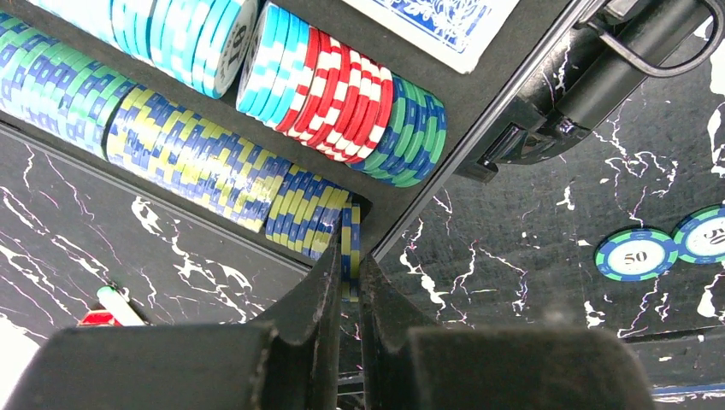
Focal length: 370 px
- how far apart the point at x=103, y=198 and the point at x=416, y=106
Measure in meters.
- ~0.231 meters
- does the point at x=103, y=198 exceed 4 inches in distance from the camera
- Yes.
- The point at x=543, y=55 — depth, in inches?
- It's 4.6 inches away.
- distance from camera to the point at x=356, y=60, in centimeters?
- Close to 12.2 centimeters.
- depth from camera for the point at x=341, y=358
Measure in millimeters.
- Roughly 320 millimeters from the viewpoint.
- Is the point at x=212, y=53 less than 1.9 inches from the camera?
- No.
